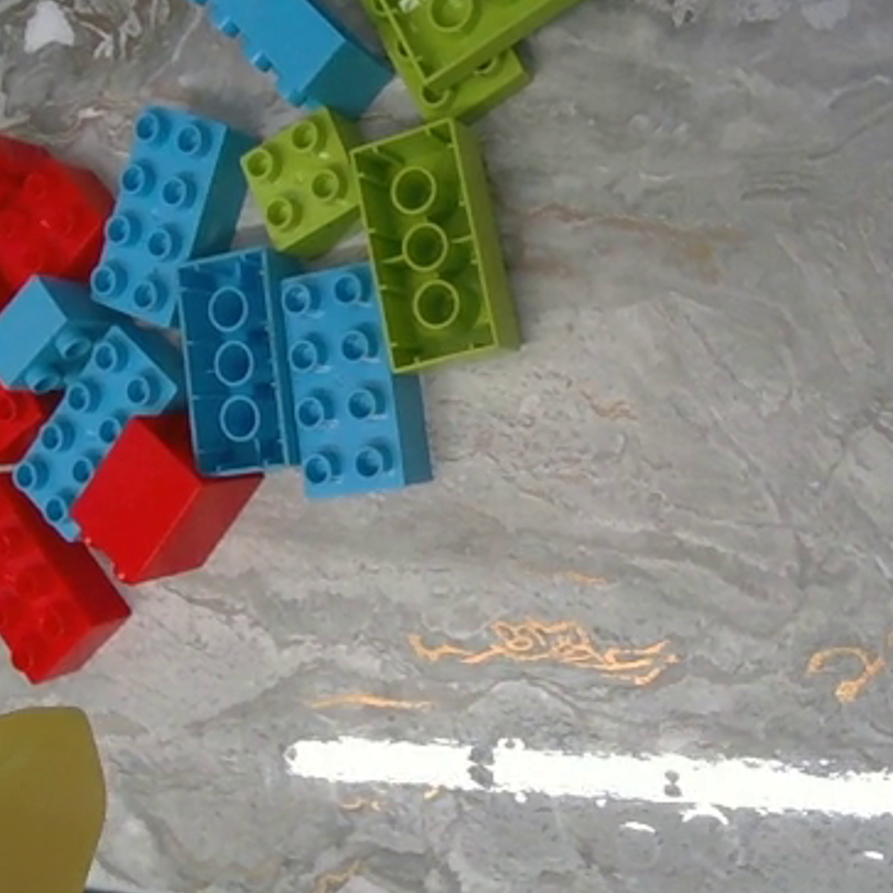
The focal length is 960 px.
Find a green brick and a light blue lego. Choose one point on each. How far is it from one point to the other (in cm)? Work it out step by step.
Green brick: pixel (428, 209), depth: about 25.8 cm
Light blue lego: pixel (182, 185), depth: about 28.2 cm
Difference across the image: about 7.5 cm
Depth difference = 28.2 - 25.8 = 2.4 cm
Total distance = sqrt(difference across the image^2 + depth difference^2) = sqrt(7.5^2 + 2.4^2) = 7.9 cm
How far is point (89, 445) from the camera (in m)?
0.297
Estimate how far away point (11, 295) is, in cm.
31.7
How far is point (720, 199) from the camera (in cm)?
25.4
